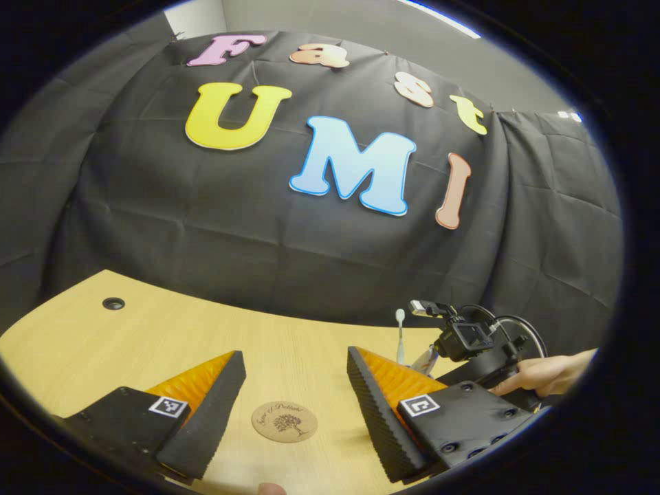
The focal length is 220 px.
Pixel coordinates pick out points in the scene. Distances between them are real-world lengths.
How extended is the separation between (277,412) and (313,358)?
190 mm

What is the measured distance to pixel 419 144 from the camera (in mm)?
750

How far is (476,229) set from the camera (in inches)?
33.73

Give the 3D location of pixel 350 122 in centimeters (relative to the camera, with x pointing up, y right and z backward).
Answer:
(51.9, 9.2, -68.6)

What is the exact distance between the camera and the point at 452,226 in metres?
0.816

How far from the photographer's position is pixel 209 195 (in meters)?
0.611

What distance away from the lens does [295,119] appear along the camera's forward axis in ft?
2.118

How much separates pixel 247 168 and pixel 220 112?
301 millimetres

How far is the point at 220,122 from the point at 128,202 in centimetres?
47.5

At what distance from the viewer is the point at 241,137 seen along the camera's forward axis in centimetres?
62.4

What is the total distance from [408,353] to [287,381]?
0.370 m

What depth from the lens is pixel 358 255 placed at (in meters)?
0.743

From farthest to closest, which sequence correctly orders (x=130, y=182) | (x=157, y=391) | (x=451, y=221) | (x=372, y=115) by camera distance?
(x=451, y=221), (x=372, y=115), (x=130, y=182), (x=157, y=391)

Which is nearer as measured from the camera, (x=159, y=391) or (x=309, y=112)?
(x=159, y=391)

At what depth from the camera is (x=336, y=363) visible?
1.381 feet

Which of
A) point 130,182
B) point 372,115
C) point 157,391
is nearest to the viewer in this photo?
point 157,391

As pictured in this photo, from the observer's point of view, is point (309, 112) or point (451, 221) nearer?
point (309, 112)

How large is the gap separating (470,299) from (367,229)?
71.3 centimetres

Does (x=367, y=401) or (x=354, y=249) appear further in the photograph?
(x=354, y=249)

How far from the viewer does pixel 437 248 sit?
0.814 metres

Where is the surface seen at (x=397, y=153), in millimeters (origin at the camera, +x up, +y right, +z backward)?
(393, 264, -728)

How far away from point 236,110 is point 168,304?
76.1 centimetres

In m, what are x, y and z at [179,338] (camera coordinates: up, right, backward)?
(-0.207, -0.291, -0.324)
